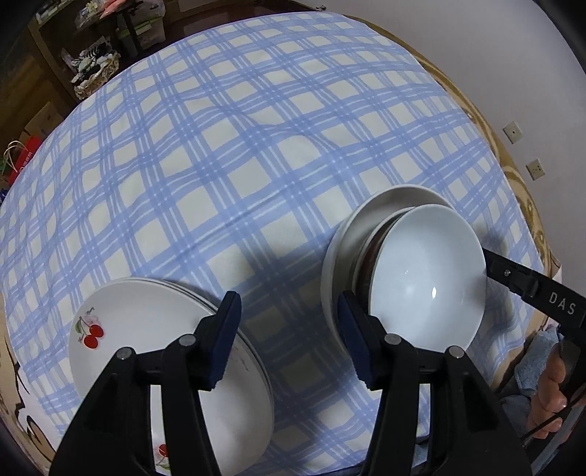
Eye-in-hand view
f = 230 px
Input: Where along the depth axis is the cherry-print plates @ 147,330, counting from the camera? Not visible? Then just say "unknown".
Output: 0.145 m
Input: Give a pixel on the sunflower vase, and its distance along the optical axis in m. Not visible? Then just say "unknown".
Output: unknown
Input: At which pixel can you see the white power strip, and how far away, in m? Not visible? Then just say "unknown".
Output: unknown
